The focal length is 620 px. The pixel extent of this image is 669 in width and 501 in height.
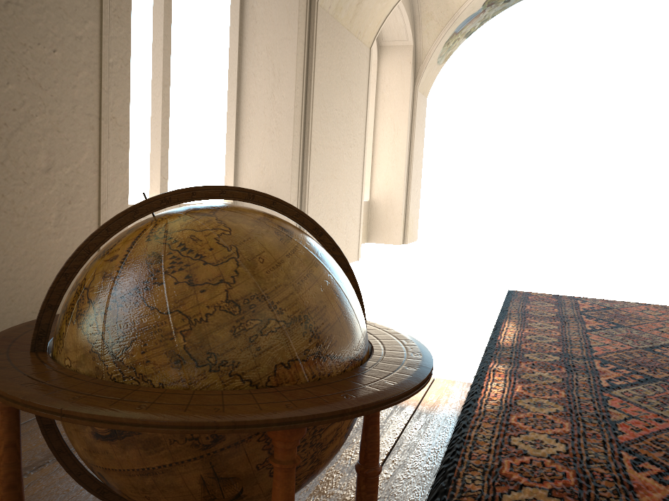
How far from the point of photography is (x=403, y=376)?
159cm

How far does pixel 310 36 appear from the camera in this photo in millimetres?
9408

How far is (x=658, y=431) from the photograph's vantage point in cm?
395

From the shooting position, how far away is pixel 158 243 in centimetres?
157

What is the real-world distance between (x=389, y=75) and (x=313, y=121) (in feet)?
24.9

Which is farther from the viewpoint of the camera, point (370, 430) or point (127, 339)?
point (370, 430)

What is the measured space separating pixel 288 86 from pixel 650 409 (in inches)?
259

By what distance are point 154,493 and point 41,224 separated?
3.58m

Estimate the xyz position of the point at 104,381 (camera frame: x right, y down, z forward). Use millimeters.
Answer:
(-527, 301, 1423)

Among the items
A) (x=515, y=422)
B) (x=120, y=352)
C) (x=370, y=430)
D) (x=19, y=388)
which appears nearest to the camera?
(x=19, y=388)

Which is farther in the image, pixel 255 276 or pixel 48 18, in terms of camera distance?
pixel 48 18

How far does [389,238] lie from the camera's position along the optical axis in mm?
16931

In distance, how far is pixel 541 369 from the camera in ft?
17.2

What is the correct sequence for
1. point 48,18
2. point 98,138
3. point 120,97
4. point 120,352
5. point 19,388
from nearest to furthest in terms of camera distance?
point 19,388 → point 120,352 → point 48,18 → point 98,138 → point 120,97

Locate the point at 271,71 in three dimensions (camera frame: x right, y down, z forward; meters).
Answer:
(-0.93, -2.64, 9.22)

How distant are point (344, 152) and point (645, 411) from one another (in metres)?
7.79

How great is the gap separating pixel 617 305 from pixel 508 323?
2.60 metres

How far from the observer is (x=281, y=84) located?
30.1 feet

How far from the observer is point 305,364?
1509 mm

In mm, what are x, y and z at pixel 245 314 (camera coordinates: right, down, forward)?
(-210, 152, 1465)

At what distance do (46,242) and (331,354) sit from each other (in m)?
3.74

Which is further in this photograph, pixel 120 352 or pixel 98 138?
pixel 98 138

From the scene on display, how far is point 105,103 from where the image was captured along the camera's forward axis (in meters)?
5.13
